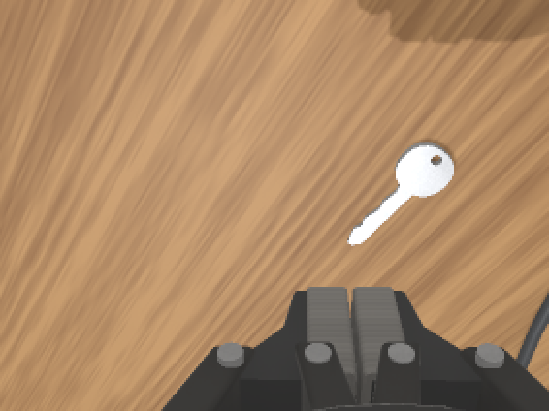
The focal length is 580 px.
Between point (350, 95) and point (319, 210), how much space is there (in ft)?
0.156

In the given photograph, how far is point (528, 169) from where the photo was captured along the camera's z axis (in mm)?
207

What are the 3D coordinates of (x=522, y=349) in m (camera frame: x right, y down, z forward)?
(0.108, 0.063, 0.247)

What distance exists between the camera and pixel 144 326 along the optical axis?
0.268m

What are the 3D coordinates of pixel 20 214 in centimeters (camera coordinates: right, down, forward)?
(-10.5, 0.4, 24.2)

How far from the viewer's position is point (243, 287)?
0.250 meters

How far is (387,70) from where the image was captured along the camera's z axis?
19.5 cm

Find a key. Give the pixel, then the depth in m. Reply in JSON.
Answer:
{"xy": [410, 183], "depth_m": 0.212}

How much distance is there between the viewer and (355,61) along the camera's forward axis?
0.194 metres

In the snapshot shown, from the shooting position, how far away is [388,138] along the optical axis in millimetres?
207

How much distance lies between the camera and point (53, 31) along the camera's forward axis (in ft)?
0.657

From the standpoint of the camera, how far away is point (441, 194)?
0.710 ft
